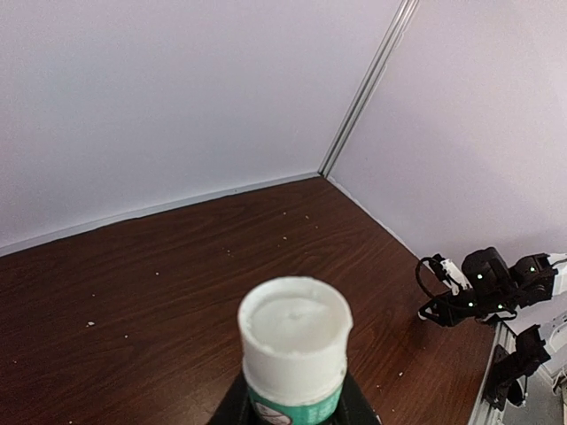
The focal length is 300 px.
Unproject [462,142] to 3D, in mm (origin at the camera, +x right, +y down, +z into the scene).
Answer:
(451, -207, 679)

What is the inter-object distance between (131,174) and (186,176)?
0.126m

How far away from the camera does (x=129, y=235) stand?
474 mm

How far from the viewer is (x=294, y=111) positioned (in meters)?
0.684

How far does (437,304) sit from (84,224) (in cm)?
68.7

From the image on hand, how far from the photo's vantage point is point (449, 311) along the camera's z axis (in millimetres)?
491

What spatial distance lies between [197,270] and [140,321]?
0.449 feet

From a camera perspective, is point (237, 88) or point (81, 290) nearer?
point (81, 290)

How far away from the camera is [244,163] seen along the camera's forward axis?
2.252 feet

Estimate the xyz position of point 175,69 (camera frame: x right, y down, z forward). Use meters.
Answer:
(-0.184, -0.243, 0.412)

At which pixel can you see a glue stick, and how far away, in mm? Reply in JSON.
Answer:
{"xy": [294, 351], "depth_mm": 47}

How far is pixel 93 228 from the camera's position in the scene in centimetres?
45.0

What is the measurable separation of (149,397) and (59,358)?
13.1 cm

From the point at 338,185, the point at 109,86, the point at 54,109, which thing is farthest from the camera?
the point at 338,185

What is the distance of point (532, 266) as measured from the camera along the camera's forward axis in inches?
15.34

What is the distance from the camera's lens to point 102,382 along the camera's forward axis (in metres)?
0.285

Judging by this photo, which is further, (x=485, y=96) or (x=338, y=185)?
(x=338, y=185)

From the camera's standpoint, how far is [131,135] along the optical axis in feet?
1.414
